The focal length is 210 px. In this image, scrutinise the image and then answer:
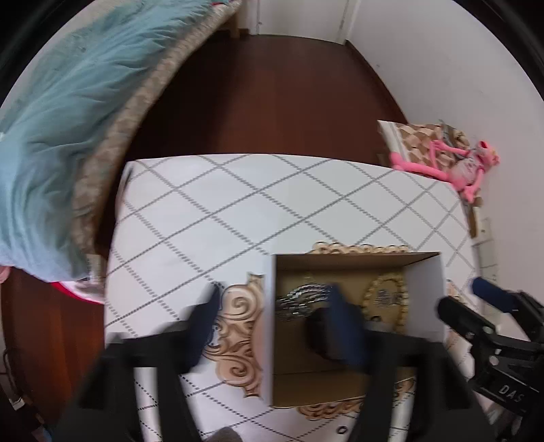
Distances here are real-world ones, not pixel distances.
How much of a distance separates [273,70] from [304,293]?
1.42 metres

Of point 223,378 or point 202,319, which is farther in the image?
point 223,378

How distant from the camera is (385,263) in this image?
196 mm

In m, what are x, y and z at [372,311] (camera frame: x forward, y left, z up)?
(0.211, -0.115, -0.093)

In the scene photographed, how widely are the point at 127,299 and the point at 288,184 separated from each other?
24.7cm

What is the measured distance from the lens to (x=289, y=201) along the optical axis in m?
0.25

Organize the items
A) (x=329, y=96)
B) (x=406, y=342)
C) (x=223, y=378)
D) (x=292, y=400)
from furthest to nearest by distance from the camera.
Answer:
(x=329, y=96)
(x=223, y=378)
(x=292, y=400)
(x=406, y=342)

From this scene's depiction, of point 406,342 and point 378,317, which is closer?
point 406,342

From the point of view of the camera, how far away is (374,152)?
0.89 metres

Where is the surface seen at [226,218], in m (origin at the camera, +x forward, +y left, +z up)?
(0.238, 0.055, 0.015)

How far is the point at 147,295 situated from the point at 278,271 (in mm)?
155

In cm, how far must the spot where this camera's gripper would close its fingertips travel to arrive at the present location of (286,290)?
8.8

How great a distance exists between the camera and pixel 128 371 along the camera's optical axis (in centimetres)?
5.0

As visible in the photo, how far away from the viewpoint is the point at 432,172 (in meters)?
0.56

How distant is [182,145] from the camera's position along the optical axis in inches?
32.01

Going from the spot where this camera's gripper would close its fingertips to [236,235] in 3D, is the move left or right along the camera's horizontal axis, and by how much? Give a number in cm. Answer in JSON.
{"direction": "left", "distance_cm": 4.1}

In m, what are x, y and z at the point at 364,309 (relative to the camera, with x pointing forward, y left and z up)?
(0.211, -0.104, -0.089)

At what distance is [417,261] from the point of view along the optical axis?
0.652 feet

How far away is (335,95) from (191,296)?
1295 millimetres

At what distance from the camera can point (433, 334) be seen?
0.15 metres

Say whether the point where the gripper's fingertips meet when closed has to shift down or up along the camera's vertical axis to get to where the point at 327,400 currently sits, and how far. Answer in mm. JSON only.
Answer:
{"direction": "down", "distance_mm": 97}

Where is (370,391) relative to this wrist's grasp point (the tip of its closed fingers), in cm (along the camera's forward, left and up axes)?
(-8.4, -3.1, -1.6)

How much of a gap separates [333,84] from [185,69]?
1.03 meters

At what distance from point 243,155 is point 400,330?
0.31 m

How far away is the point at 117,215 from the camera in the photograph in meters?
0.23

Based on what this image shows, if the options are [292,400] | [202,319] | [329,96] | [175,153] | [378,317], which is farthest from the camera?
[329,96]

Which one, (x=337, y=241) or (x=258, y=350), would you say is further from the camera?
(x=337, y=241)
